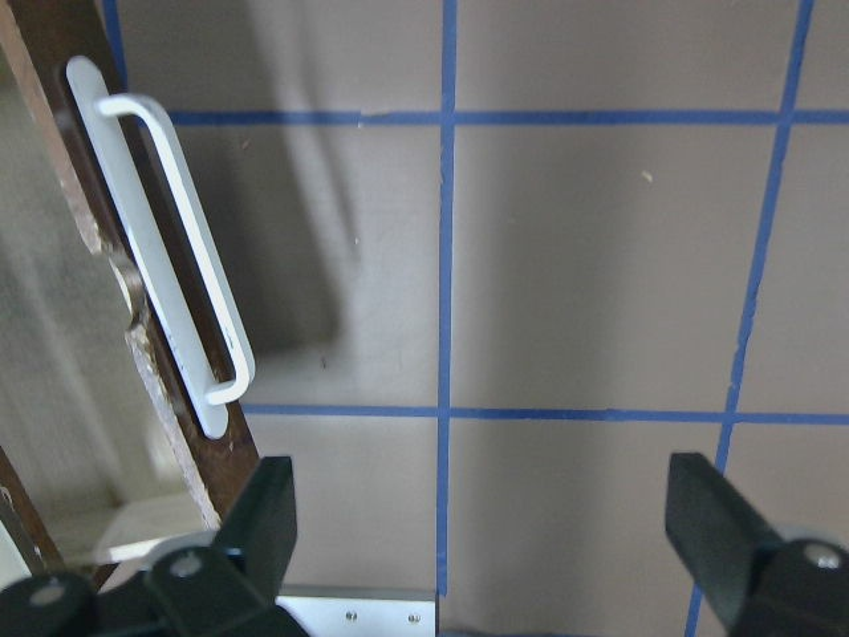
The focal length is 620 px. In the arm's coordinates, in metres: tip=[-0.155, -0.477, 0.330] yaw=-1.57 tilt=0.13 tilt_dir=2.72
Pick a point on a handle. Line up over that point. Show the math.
Handle: at (101, 109)
Where the gripper would land: (483, 226)
Gap right in the picture: about -0.184 m
Gap up in the picture: about 0.090 m
Picture right, in the arm's axes = (cos(yaw), sin(yaw)) = (cos(-1.57), sin(-1.57)) = (0.001, -1.000)
Picture up, in the arm's axes = (-sin(yaw), cos(yaw)) = (1.000, 0.001)
Move = gap right * picture right + gap up * picture up = -0.184 * (0.001, -1.000) + 0.090 * (1.000, 0.001) = (0.090, 0.184) m
Goal = tip + move = (-0.155, -0.477) + (0.090, 0.184) = (-0.065, -0.293) m
Distance to move = sqrt(0.090^2 + 0.184^2) = 0.205 m
Lined up before moving (within 0.02 m)? 0.205 >= 0.02, so no
